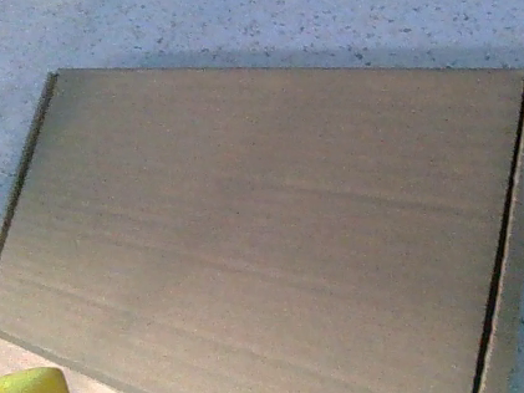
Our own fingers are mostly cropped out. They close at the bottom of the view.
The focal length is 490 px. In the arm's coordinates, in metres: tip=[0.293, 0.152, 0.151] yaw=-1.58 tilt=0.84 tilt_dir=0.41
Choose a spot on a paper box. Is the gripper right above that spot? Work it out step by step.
Paper box: pixel (264, 256)
Where the gripper would land: (413, 375)
Error right in the image ≈ -0.059 m
Error up in the image ≈ 0.047 m
Image right, in the arm's axes = (cos(yaw), sin(yaw)) = (cos(-1.58), sin(-1.58)) = (-0.009, -1.000)
Image up, in the arm's axes = (-sin(yaw), cos(yaw)) = (1.000, -0.009)
Move = error right * image right + error up * image up = -0.059 * (-0.009, -1.000) + 0.047 * (1.000, -0.009) = (0.048, 0.059) m
Target = tip + move = (0.293, 0.152) + (0.048, 0.059) = (0.341, 0.211) m
Length of the move = sqrt(0.048^2 + 0.059^2) = 0.076 m
Lined up (within 0.02 m)? 0.076 >= 0.02, so no
